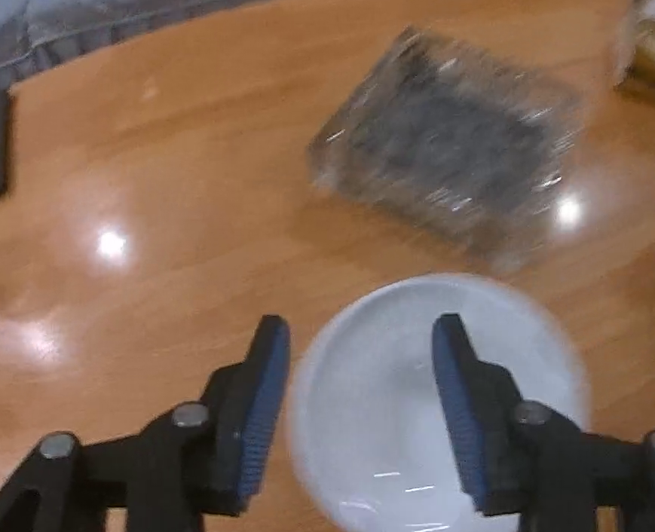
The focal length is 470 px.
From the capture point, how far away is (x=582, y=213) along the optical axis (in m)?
0.29

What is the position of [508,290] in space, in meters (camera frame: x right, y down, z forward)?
(0.112, 0.017, 0.273)

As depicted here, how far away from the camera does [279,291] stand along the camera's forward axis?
0.934ft

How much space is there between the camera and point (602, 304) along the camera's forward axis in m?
0.26

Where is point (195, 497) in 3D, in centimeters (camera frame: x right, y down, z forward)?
(-2.4, 4.2, 7.2)

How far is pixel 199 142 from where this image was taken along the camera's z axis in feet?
1.12

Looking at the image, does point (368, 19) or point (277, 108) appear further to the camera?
point (368, 19)

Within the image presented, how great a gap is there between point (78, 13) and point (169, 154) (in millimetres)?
619

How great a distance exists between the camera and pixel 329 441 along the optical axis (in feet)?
0.58

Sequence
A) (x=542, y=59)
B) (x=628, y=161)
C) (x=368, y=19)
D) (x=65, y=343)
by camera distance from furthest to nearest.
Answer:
(x=368, y=19)
(x=542, y=59)
(x=628, y=161)
(x=65, y=343)

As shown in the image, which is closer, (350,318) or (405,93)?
(350,318)

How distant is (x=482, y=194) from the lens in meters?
0.29

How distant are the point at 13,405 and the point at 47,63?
30.63 inches

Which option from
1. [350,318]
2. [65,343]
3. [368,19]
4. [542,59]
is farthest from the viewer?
[368,19]

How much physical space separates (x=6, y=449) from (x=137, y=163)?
241 millimetres

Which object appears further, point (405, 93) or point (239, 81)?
point (239, 81)

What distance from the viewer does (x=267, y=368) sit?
10.6 cm

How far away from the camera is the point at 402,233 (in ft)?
0.97

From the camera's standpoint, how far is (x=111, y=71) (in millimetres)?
390

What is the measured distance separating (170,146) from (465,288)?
255 mm

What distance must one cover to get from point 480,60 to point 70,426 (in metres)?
0.39

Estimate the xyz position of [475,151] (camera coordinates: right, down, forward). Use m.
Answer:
(0.105, -0.080, 0.311)

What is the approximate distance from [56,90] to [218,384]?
0.43m
